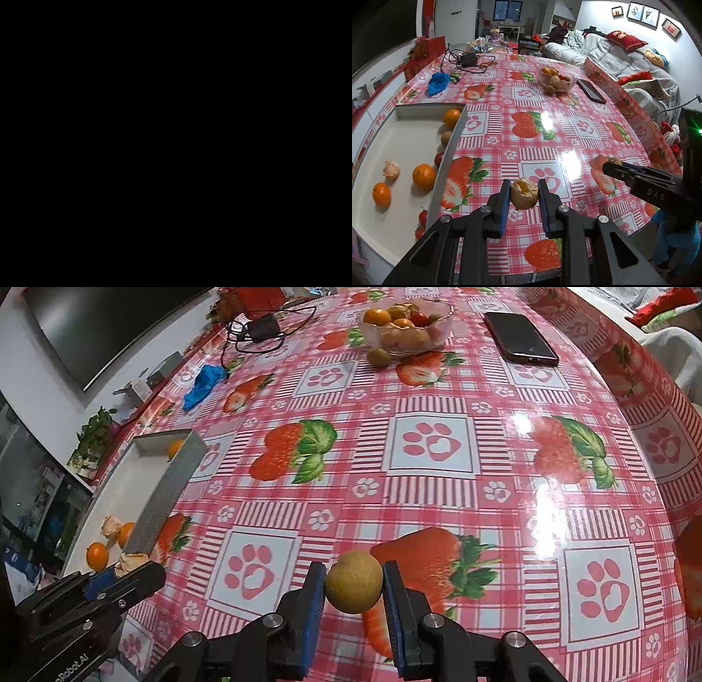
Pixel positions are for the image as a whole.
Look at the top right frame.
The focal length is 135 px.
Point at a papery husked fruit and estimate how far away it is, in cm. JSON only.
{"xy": [524, 194], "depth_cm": 9.7}
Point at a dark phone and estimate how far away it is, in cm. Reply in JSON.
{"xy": [591, 91], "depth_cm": 41.8}
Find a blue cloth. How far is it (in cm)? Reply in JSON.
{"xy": [439, 81], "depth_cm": 31.4}
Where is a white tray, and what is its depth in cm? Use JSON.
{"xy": [451, 148], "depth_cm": 17.9}
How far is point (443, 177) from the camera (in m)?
0.155
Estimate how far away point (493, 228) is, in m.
0.062
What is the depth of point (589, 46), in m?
1.638
